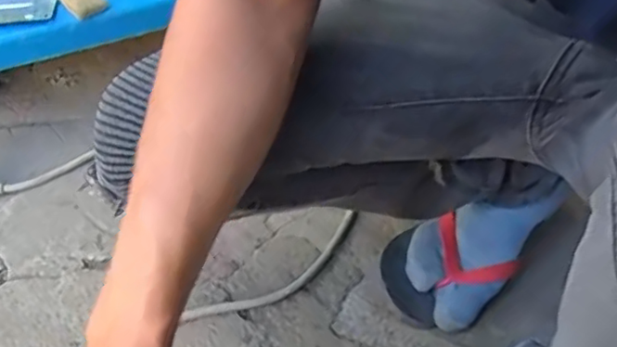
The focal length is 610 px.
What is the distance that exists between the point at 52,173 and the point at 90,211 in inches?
3.60

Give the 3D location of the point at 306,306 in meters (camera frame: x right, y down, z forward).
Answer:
(-0.004, 0.145, 0.664)

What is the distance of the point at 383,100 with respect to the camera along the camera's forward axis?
18.61 inches

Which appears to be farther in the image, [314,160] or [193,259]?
[314,160]

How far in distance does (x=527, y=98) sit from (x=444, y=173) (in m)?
0.144

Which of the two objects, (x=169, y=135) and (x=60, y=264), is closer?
(x=169, y=135)

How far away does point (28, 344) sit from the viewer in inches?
22.52

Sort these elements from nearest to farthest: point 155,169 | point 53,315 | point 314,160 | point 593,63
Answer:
point 155,169
point 593,63
point 314,160
point 53,315

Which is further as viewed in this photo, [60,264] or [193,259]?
[60,264]

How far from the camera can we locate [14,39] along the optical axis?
687 millimetres

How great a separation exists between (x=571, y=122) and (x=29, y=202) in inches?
23.01

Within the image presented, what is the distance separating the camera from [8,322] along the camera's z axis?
1.924 ft

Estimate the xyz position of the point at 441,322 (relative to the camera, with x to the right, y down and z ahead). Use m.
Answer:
(0.135, 0.157, 0.664)

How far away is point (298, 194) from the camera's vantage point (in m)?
0.522

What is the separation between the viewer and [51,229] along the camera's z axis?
692 millimetres

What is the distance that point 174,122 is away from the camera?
0.376 m

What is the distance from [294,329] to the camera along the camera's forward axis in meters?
0.639

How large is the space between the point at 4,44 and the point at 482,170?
1.780 ft

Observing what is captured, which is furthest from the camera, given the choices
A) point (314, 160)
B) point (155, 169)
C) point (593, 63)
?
point (314, 160)

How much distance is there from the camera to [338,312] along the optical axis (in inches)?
26.36

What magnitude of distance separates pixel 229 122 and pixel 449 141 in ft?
0.661

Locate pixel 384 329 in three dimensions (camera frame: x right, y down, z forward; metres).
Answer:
(0.077, 0.166, 0.659)

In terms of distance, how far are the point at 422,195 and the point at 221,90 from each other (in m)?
0.292
